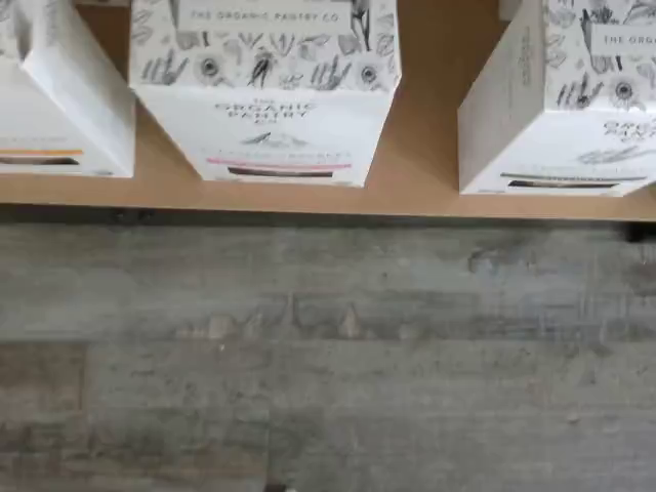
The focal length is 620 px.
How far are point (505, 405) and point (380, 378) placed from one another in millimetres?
104

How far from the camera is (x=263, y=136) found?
1.109 feet

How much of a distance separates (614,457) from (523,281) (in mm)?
158

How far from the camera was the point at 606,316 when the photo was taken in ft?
1.713

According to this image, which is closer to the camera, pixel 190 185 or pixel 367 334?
pixel 190 185

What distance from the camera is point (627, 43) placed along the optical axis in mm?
281

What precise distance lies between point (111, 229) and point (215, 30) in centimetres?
28.7

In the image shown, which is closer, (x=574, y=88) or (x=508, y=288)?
(x=574, y=88)

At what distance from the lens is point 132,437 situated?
1.624ft

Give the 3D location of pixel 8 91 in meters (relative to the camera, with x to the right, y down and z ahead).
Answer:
(-0.160, -0.081, 0.304)

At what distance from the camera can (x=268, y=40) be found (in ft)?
0.911

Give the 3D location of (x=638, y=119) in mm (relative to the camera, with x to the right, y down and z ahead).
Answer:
(141, -64, 291)

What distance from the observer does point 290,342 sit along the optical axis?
0.510 meters

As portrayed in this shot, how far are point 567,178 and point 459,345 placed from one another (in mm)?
175

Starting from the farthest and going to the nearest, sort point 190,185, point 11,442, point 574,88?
1. point 11,442
2. point 190,185
3. point 574,88

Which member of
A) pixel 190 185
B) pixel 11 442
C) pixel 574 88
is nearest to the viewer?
pixel 574 88

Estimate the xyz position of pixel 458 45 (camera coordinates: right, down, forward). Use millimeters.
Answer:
(93, -161, 474)

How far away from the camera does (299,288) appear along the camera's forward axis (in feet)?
1.696

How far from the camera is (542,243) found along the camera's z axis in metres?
0.530

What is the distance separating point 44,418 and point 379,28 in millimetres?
405

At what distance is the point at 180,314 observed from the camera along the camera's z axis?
51.1 cm

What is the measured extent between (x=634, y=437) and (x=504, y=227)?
20.0cm

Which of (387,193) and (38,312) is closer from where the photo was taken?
(387,193)
